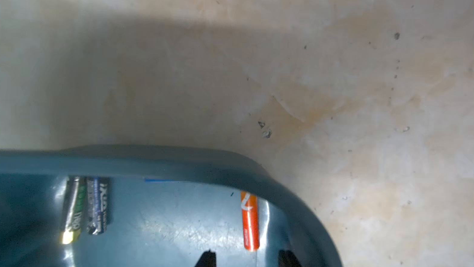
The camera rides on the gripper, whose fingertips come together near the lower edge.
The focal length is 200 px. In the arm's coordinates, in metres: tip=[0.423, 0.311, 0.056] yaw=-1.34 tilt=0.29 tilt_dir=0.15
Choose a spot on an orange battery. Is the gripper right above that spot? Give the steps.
Orange battery: pixel (249, 205)
Going straight down, the gripper lands at: (244, 228)
Gap right in the image ≈ 0.003 m
Gap up in the image ≈ 0.015 m
Image right, in the arm's axes = (cos(yaw), sin(yaw)) = (cos(-1.34), sin(-1.34)) = (0.229, -0.973)
Image up, in the arm's axes = (-sin(yaw), cos(yaw)) = (0.973, 0.229)
Move = gap right × image right + gap up × image up = 0.003 × (0.229, -0.973) + 0.015 × (0.973, 0.229) = (0.015, 0.001) m
New position = tip + move = (0.423, 0.311) + (0.015, 0.001) = (0.438, 0.312) m
Length of the move = √(0.015² + 0.001²) = 0.015 m
Lined up (within 0.02 m)? 0.015 < 0.02, so yes
